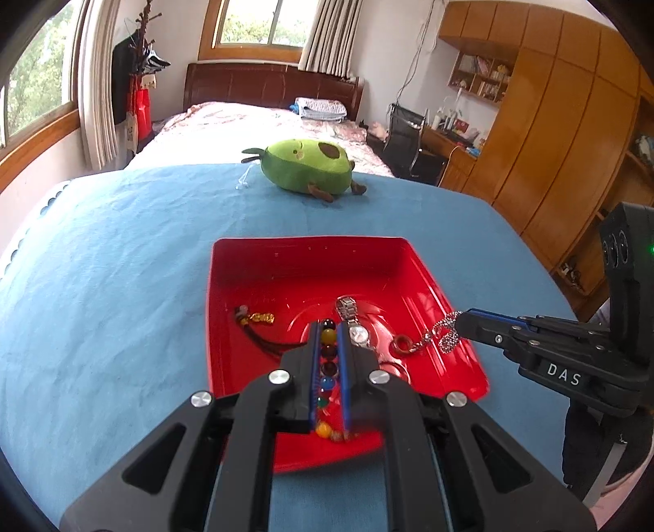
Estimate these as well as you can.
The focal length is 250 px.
* **camera range to the red tray near (311,266) (millimetres):** 314
* **sensor-to-bed near (253,122) distance (millimetres):** 1683
* **Euclidean distance the red tray near (311,266) to the green avocado plush toy near (306,167) (millimetres):** 206
* **the point at (406,409)/the green avocado plush toy near (306,167) closer to camera:** point at (406,409)
* **distance between the point at (401,90) and the bed near (253,122) (millimetres):** 1744
* **the point at (421,248) to the point at (247,284) straight line (millimetres):** 307
* **straight-line distance the point at (276,421) to the point at (486,238) (millimetres):** 642
